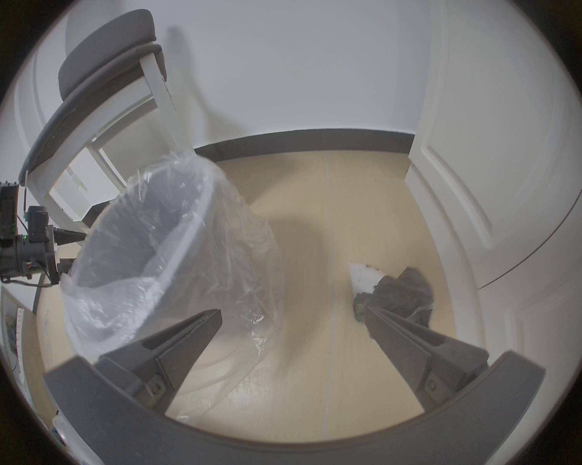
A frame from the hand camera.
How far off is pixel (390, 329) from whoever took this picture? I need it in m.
0.064 metres.
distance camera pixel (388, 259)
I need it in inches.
11.9 inches.
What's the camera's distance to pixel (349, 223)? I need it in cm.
37.3 centimetres.
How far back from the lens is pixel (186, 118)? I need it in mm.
507 millimetres.
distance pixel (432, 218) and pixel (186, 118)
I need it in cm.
95.1 centimetres.
